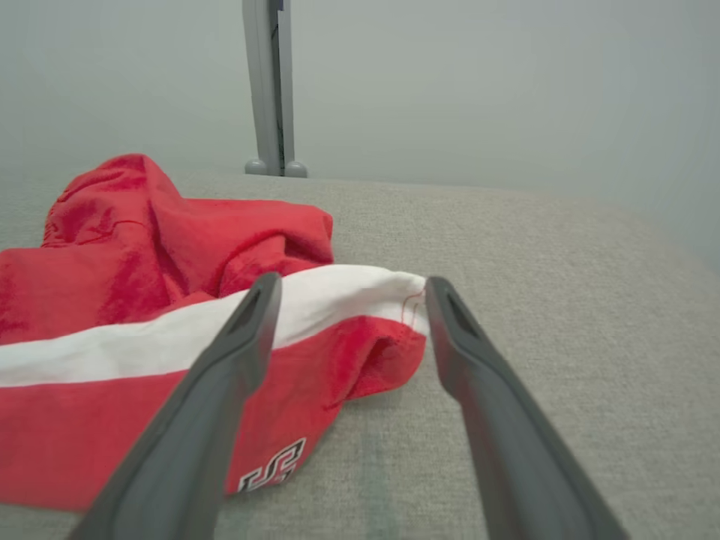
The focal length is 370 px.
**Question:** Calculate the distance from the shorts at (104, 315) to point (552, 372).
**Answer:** 21.8 cm.

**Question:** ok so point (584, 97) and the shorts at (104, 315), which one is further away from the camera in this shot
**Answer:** Point (584, 97).

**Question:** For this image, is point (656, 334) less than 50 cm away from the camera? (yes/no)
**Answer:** Yes.

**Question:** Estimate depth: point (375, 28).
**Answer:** 48.7 cm.

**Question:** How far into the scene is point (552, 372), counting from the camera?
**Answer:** 19.2 cm.

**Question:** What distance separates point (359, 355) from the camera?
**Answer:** 14.0 cm.

